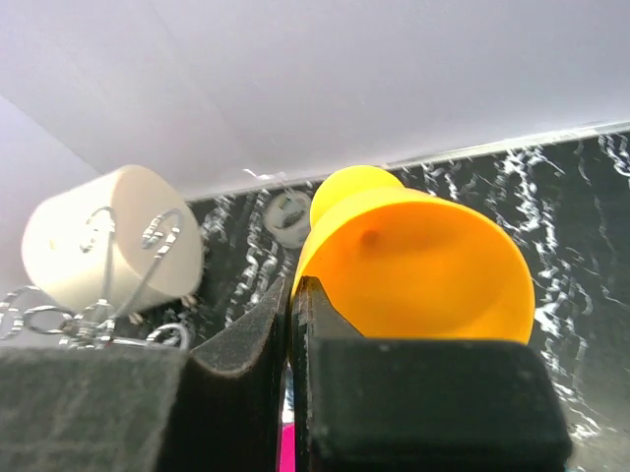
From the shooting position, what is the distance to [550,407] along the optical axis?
3.1 centimetres

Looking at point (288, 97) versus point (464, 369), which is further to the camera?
point (288, 97)

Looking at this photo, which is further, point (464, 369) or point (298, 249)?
point (298, 249)

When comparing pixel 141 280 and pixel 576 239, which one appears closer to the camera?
pixel 576 239

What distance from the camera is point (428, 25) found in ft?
1.699

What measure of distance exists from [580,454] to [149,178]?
71.3 centimetres

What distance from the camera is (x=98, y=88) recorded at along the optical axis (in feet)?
2.315

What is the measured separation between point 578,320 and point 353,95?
45.1 centimetres

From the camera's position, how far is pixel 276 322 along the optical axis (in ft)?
0.314

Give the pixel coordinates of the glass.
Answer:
(413, 276)

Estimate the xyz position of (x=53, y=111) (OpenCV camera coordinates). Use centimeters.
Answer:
(-52.8, -25.8, 77.2)

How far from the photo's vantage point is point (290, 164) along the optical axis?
0.794m

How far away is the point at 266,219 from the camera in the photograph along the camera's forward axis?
2.306 feet

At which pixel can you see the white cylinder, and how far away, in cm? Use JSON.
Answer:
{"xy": [74, 241], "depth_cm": 57.0}

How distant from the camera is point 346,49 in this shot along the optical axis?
56.9 centimetres

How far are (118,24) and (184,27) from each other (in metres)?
0.108

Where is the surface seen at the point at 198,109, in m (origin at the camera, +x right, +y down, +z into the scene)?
(-0.217, -0.241, 0.714)

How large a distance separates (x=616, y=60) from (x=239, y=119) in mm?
582

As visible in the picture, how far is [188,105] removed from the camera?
2.327 feet
